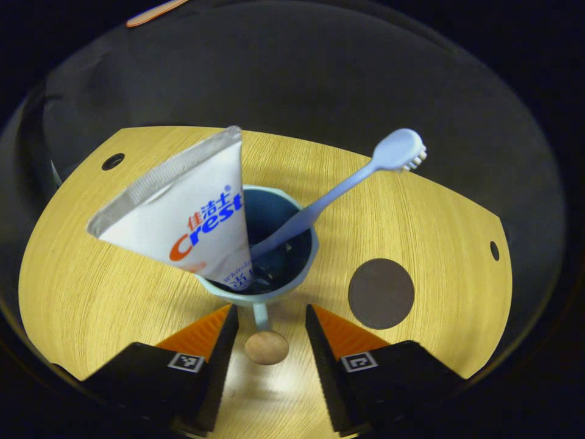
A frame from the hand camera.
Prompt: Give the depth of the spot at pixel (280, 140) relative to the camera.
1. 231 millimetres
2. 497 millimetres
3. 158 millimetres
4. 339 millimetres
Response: 4

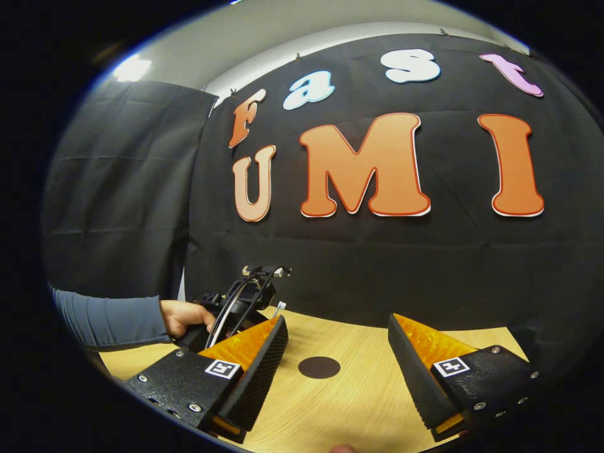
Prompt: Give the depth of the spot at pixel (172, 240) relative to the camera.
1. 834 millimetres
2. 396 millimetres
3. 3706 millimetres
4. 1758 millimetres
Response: 1

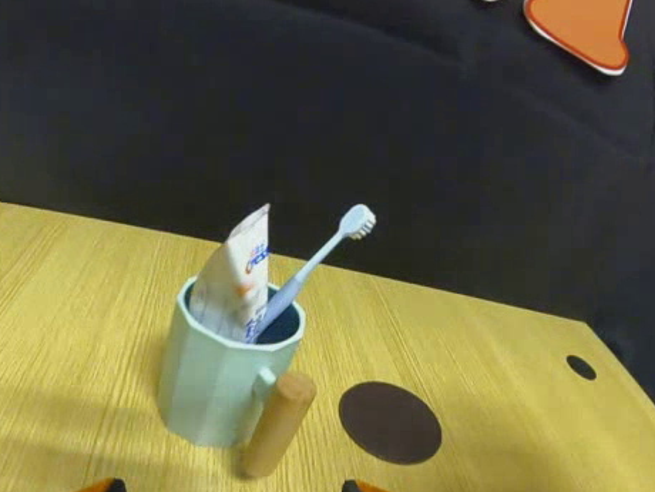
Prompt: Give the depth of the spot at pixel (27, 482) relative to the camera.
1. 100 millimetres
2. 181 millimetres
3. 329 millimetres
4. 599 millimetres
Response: 2

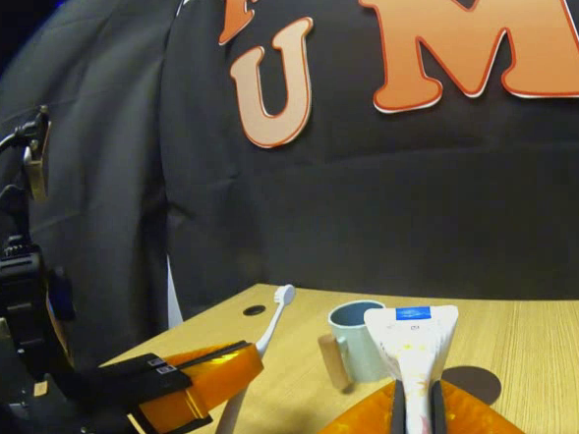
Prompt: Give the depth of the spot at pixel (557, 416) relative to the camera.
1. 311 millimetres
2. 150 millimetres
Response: 2

